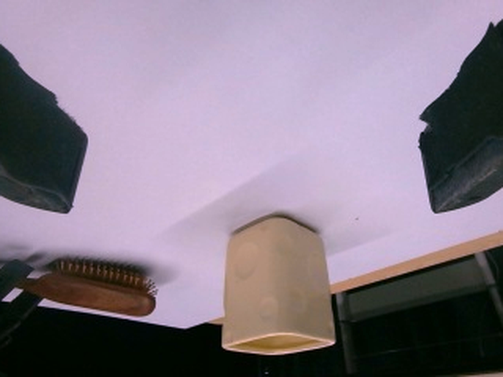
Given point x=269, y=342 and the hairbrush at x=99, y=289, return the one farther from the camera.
The hairbrush at x=99, y=289
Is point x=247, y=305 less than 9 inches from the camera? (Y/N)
N
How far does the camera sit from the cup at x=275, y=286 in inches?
11.1 inches
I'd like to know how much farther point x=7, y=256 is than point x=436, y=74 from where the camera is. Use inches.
8.5 inches
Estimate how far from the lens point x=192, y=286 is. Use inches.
19.8 inches
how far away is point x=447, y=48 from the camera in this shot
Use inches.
7.0 inches
